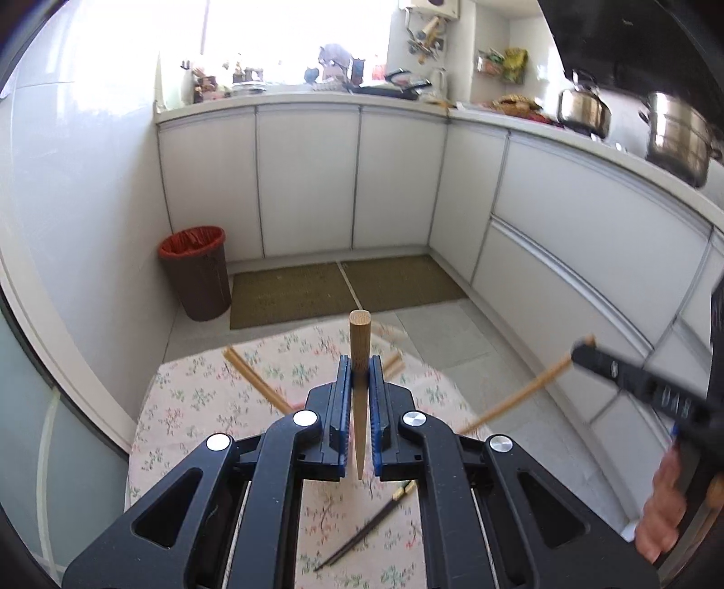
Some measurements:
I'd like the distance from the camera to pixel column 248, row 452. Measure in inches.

It's 2.7 inches away.

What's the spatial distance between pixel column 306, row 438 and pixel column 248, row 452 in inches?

Around 0.8 inches, point to point.

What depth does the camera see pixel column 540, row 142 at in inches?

24.3 inches from the camera.

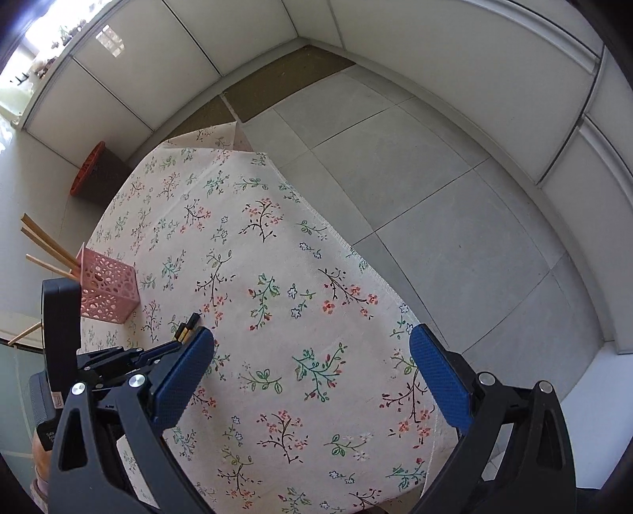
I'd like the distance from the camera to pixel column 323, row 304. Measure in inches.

It's 8.0 inches away.

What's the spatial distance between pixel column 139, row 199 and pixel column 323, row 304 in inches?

Around 15.2 inches, point to point.

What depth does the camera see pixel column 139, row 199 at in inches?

13.9 inches from the camera.

